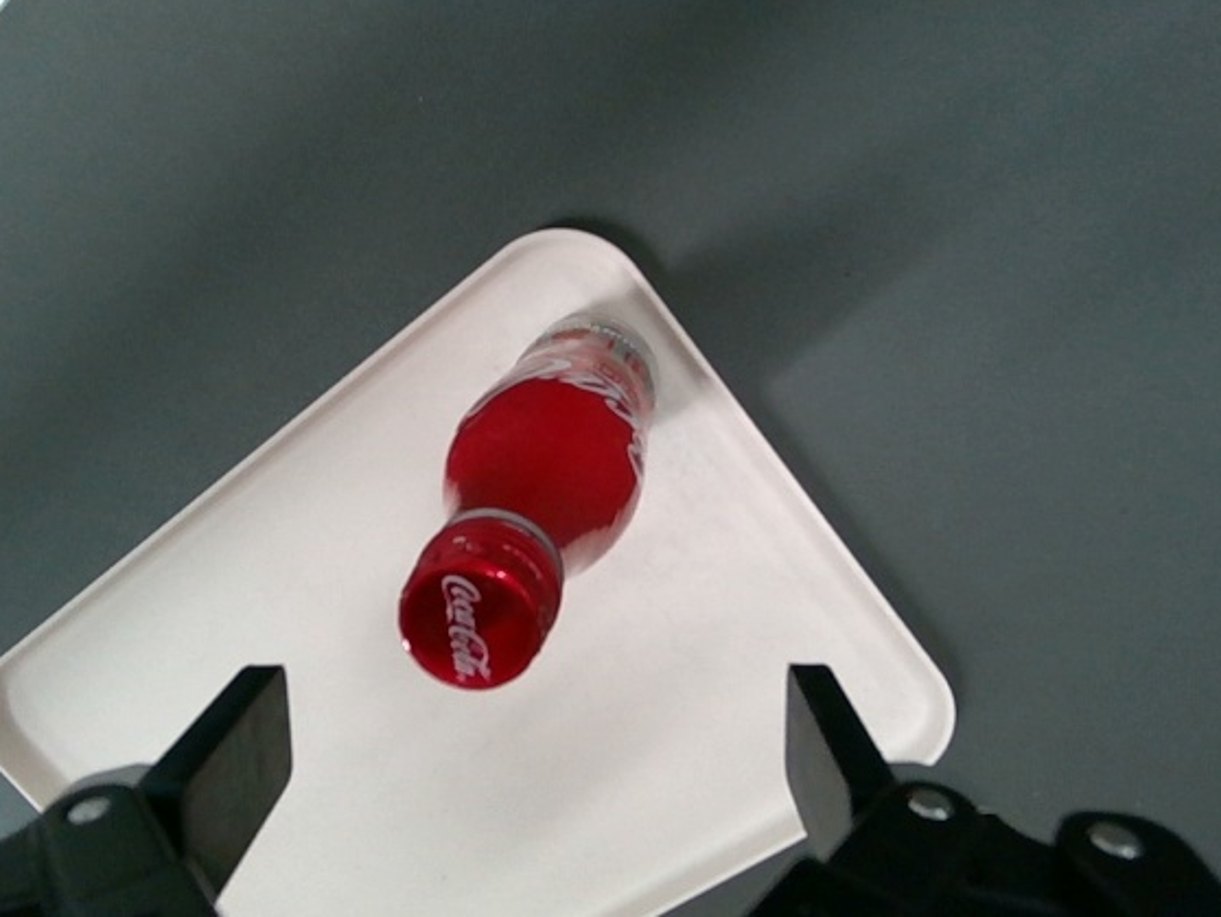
the tray @ column 607, row 784 is the destination; in depth from the camera, the bottle goes farther
toward the red cap @ column 480, row 598, the camera-relative depth direction for the tray @ column 607, row 784: closer
The way the bottle must go, vertically in the frame, to land at the tray @ column 607, row 784 is down.
Vertical direction of the red cap @ column 480, row 598 from the tray @ column 607, row 784 in the frame: up
